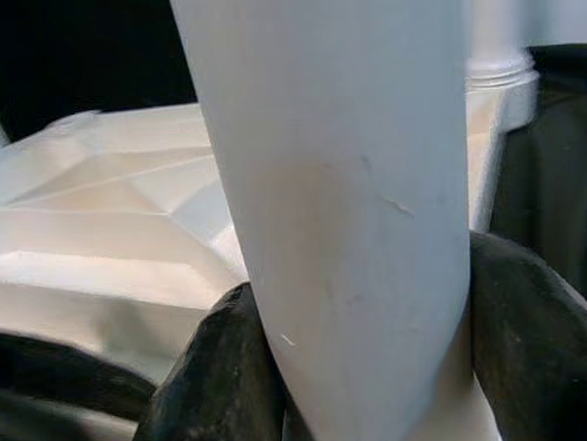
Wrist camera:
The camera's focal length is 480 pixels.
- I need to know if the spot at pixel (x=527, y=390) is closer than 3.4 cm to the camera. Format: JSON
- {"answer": false}
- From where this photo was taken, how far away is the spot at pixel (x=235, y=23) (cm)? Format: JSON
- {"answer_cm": 5.5}
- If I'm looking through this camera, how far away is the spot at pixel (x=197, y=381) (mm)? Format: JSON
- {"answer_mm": 64}
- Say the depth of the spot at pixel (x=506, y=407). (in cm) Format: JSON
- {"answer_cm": 6.6}
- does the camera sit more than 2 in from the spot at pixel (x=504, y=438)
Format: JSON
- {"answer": true}
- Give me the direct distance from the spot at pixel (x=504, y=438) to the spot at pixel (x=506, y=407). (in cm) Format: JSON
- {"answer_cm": 0.7}
